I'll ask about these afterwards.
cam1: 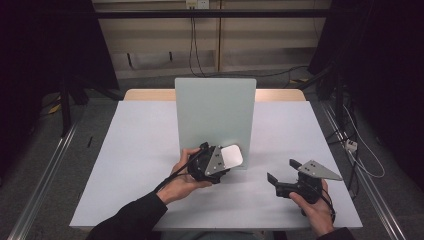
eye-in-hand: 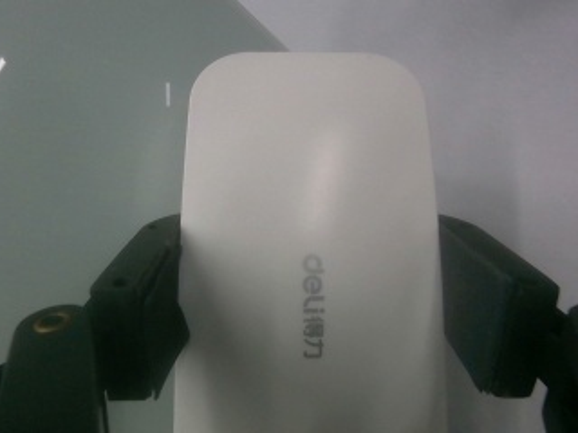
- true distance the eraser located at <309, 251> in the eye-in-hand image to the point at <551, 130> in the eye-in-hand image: 146mm.
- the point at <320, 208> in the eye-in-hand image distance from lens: 83mm.
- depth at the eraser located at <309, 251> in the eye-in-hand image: 81mm.
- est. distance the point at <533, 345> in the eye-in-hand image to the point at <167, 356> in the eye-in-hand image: 64mm.
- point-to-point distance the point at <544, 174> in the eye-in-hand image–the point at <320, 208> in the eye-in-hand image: 126mm.
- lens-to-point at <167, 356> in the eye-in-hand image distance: 73mm.
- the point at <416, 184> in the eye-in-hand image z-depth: 87mm.
